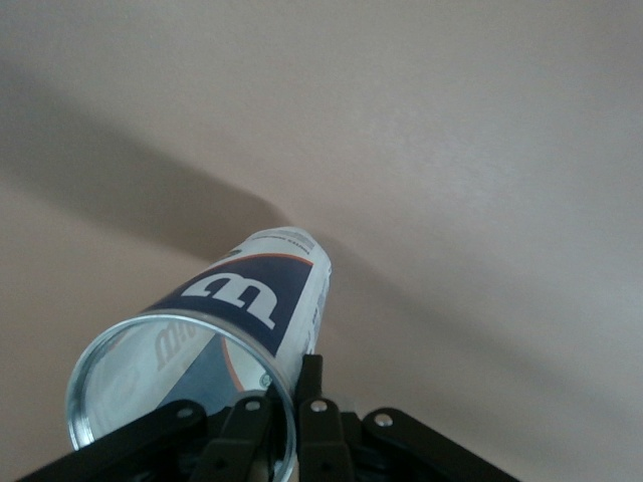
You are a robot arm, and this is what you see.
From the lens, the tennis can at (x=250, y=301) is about 5.6 inches away.
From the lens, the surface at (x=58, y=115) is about 11.9 inches away.
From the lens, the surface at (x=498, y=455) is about 20.9 inches away.
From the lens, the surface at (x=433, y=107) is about 13.5 inches away.
